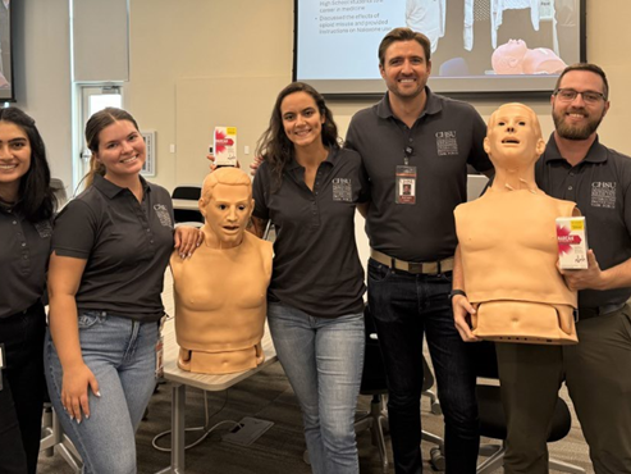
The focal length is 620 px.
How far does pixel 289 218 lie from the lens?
80.7 inches

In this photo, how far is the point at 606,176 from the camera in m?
1.94

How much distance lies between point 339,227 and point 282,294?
0.99 ft

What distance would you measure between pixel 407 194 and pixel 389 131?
242mm

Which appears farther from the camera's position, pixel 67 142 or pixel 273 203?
pixel 67 142

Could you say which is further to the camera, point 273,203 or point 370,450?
point 370,450

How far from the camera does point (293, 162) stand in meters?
2.13

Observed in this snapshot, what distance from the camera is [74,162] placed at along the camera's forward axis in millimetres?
9083

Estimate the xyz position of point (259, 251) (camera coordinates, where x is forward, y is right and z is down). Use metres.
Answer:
(2.15, -0.20, 0.05)

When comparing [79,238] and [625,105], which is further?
[625,105]

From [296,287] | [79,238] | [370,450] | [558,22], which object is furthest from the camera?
[558,22]

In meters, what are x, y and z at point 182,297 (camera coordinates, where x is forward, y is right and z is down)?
(2.10, -0.46, 0.21)

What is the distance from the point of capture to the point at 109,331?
1.82 metres

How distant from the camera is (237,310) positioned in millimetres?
2103

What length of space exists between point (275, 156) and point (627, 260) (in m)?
1.14

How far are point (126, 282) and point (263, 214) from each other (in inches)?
23.2

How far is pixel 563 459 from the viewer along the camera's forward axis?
2.92m

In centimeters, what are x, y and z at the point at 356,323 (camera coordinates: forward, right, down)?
(207, 14, 29)

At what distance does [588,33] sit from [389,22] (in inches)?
82.5

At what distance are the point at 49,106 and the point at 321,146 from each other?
8163 millimetres

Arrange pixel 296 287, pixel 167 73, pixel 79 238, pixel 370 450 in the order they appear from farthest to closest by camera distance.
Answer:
pixel 167 73 > pixel 370 450 > pixel 296 287 > pixel 79 238

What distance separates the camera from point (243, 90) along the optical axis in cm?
800

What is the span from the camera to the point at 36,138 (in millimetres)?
1812
